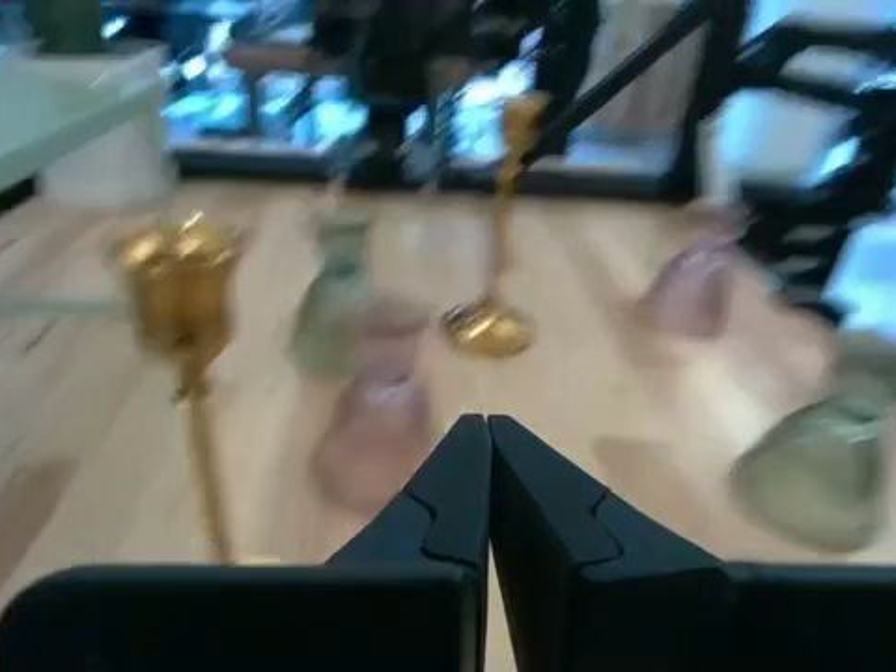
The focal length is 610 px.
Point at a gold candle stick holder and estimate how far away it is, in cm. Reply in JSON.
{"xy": [490, 327], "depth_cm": 43.3}
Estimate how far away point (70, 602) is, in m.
0.035
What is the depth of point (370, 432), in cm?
29.3
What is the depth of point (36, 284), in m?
0.464
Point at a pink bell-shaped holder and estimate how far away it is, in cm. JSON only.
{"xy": [374, 450], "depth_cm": 29.3}
